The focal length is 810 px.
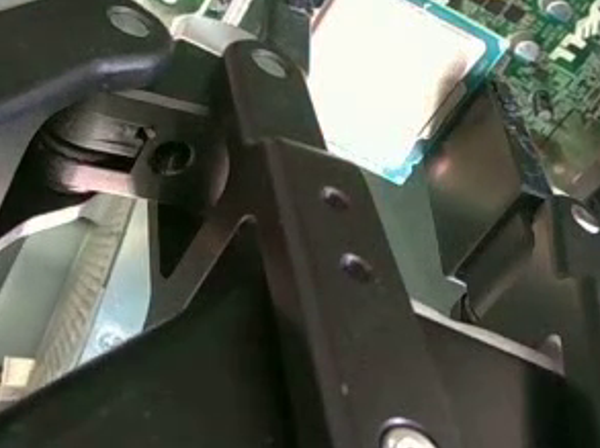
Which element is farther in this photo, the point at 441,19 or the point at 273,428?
the point at 441,19

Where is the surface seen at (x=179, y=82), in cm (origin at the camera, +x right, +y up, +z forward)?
(-1.6, 1.9, 10.9)

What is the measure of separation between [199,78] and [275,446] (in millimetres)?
58

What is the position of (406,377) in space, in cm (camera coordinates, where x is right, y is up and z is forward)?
(0.9, -1.3, 7.2)

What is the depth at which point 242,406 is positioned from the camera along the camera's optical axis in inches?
2.78

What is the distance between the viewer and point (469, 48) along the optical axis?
0.145m

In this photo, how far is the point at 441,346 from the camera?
3.46 inches

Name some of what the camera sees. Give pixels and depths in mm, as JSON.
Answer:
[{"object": "cpu", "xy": [390, 68], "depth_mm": 147}]

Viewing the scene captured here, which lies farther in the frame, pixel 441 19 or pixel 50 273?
pixel 50 273

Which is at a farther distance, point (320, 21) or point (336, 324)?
point (320, 21)

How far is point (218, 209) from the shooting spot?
0.098 meters

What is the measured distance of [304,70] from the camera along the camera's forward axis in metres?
0.117

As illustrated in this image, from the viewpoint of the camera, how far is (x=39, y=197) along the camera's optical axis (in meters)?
0.103

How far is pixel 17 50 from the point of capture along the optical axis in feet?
0.297

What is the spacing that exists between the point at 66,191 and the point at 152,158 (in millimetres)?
12

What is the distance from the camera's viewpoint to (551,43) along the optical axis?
26.3 cm

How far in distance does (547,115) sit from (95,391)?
0.240m
